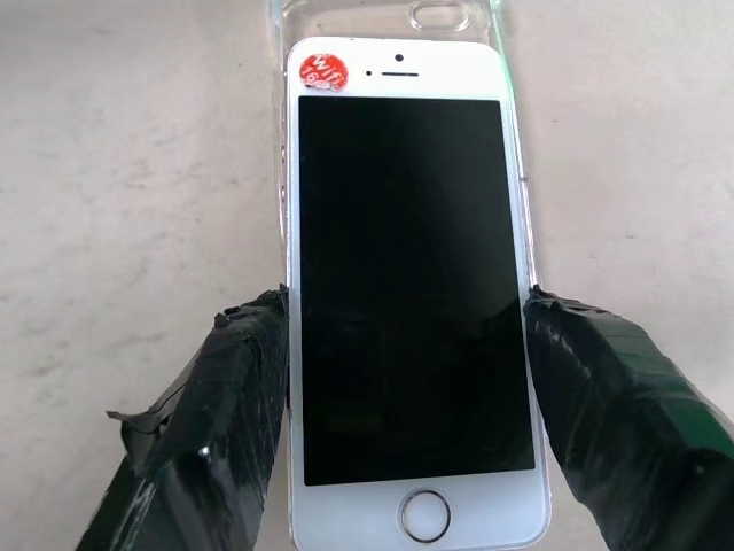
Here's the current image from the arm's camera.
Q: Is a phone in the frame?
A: Yes.
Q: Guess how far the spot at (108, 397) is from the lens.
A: ~101 mm.
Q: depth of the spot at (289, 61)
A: ~110 mm.
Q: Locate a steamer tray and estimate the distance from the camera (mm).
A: No steamer tray in this image.
